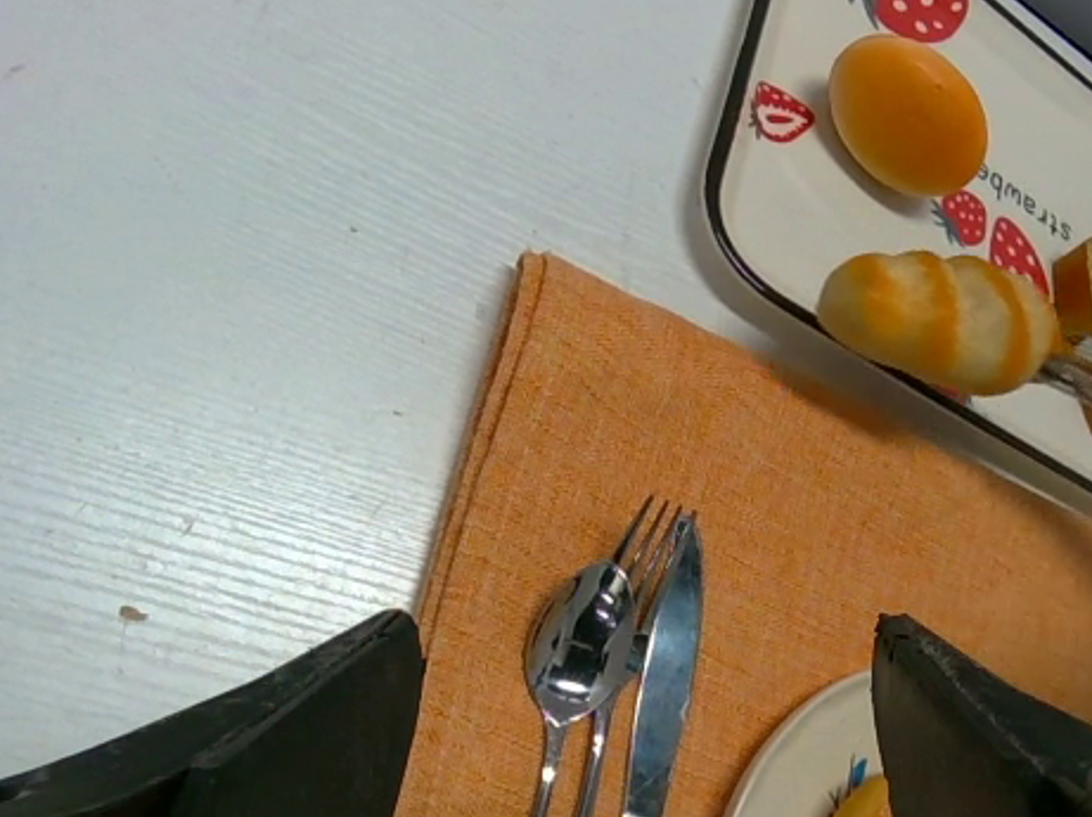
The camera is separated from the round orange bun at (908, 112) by 417 millimetres.
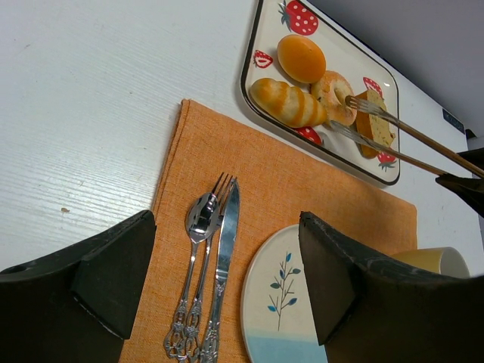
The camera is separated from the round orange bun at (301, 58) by 437 millimetres.
